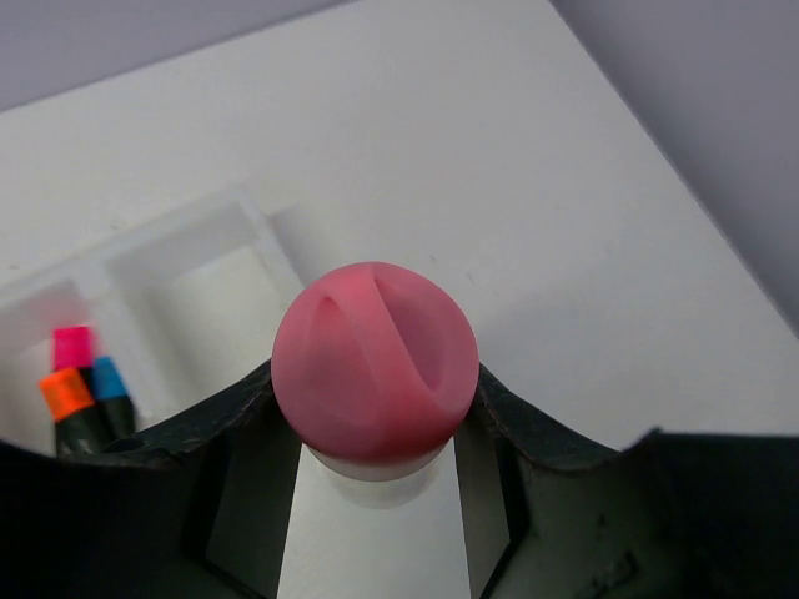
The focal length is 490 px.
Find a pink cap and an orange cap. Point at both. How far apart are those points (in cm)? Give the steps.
Pink cap: pixel (376, 362), depth: about 8.9 cm
Orange cap: pixel (68, 396), depth: about 34.1 cm
Offset across the image: about 23.5 cm
Depth offset = 34.1 - 8.9 = 25.2 cm
Distance = sqrt(offset across the image^2 + depth offset^2) = sqrt(23.5^2 + 25.2^2) = 34.5 cm
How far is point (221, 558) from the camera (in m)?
0.078
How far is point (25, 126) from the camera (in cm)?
42.5
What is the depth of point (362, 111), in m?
0.476
